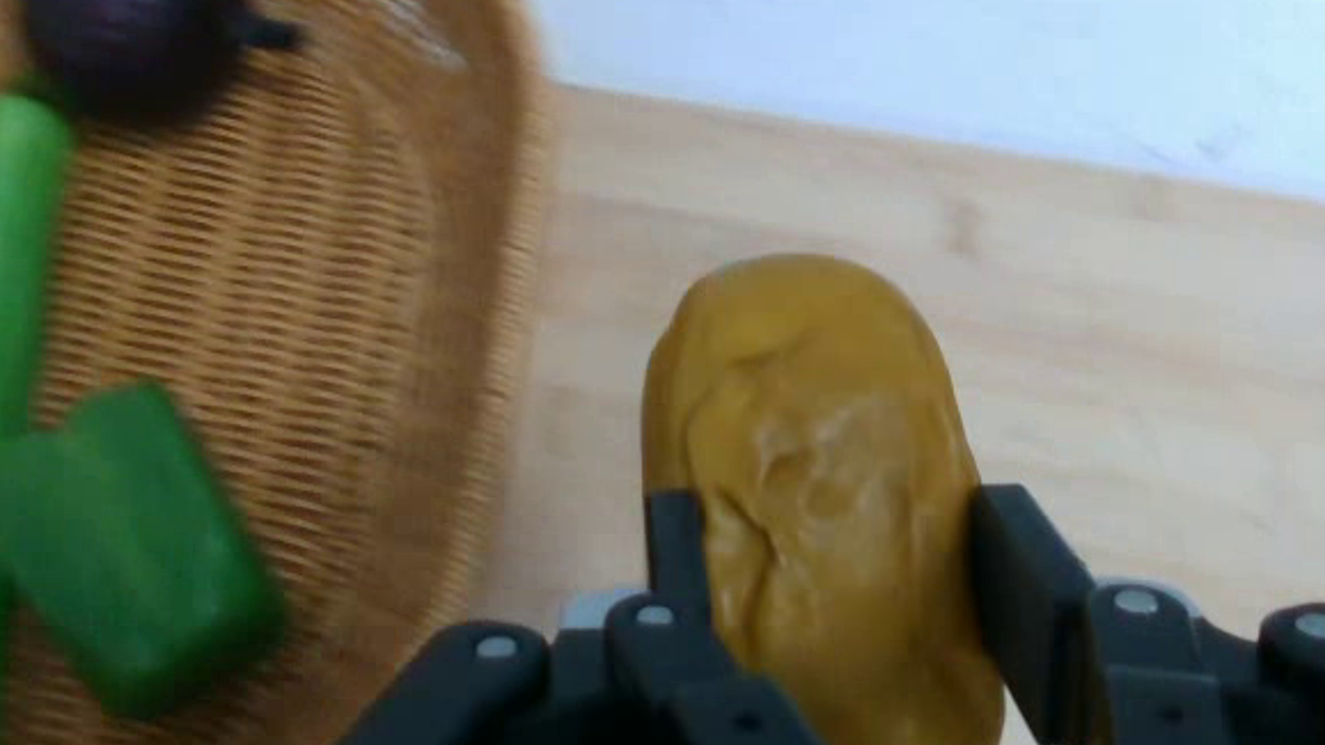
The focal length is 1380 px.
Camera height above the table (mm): 418
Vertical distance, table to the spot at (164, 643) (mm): 56
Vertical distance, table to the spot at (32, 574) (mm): 62
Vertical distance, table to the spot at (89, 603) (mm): 62
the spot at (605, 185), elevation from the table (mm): 0
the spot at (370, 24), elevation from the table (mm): 19
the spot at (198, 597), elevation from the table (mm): 57
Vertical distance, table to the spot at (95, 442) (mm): 64
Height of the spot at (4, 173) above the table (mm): 33
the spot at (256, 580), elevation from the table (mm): 48
